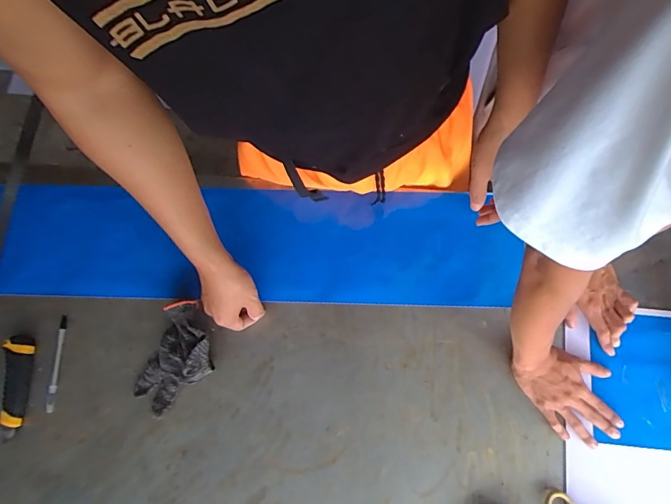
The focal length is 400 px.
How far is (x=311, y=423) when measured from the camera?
23.62 inches

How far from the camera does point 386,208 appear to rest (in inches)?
27.92

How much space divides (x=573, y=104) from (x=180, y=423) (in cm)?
64.2

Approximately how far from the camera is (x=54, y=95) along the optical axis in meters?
0.394

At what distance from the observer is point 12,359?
0.661 metres

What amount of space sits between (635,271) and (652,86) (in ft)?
1.747

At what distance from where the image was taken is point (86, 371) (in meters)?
0.663

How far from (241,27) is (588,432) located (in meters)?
0.656

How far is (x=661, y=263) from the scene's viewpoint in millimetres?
624

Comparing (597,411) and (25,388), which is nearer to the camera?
(597,411)

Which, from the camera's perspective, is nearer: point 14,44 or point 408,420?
point 14,44

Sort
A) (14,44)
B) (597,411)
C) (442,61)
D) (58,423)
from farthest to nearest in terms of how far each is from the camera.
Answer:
(58,423) > (597,411) > (442,61) > (14,44)

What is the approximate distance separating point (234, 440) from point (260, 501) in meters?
0.094

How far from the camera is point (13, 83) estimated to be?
5.576ft

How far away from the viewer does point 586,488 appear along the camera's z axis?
535 millimetres

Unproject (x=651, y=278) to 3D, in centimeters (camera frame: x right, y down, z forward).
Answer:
(51.6, 4.3, 61.4)

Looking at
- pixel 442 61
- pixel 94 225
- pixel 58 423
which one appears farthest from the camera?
pixel 94 225

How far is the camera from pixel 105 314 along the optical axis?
68.7cm

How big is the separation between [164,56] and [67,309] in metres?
0.557

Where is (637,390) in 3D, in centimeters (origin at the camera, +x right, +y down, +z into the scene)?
(46.0, 21.0, 56.6)

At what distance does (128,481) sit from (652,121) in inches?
29.25

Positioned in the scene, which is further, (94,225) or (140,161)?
(94,225)

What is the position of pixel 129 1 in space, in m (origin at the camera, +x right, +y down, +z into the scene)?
(-0.118, -0.145, 0.253)
